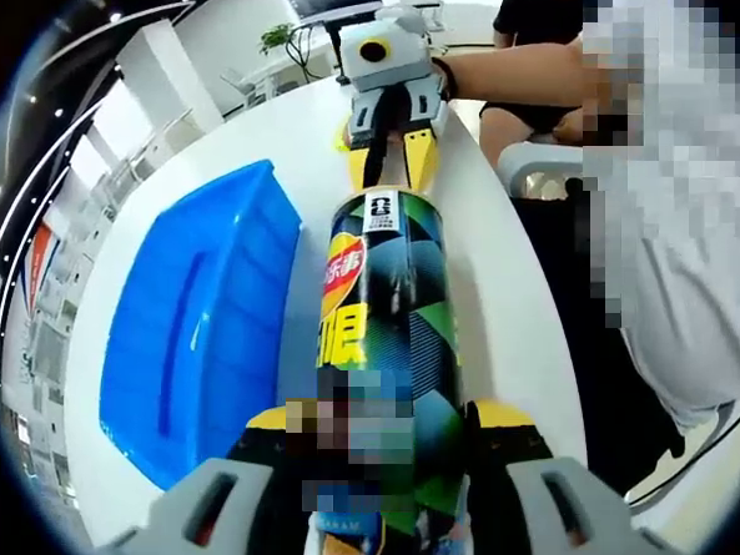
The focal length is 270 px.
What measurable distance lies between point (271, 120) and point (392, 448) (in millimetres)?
579

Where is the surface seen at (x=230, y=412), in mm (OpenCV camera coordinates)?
(-75, 70, 110)

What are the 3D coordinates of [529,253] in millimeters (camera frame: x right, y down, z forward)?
(112, -17, 161)

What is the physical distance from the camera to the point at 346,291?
0.103 metres

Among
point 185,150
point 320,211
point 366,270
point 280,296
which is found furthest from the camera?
point 185,150

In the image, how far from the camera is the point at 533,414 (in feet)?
0.366

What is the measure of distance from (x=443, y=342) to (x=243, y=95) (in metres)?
2.504

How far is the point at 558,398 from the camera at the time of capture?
11.0 cm

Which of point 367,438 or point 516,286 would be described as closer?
point 367,438

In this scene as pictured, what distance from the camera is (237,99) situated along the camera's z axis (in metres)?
3.352

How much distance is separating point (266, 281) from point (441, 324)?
0.406ft

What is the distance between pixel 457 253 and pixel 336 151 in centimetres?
20.5

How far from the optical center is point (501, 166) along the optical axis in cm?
35.3

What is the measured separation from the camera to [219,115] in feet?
10.587

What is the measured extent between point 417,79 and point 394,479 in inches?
11.25

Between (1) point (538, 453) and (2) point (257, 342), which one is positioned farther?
(2) point (257, 342)

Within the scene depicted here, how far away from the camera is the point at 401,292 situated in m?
0.097

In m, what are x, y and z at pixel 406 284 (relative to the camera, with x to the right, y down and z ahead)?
(0.014, 0.003, 0.099)

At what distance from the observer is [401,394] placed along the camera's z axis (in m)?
0.079

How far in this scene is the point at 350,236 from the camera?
11.6 cm

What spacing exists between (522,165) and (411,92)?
8.84 inches

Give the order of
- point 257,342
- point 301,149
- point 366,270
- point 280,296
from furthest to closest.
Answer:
point 301,149 → point 280,296 → point 257,342 → point 366,270

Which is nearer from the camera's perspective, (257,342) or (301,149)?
(257,342)
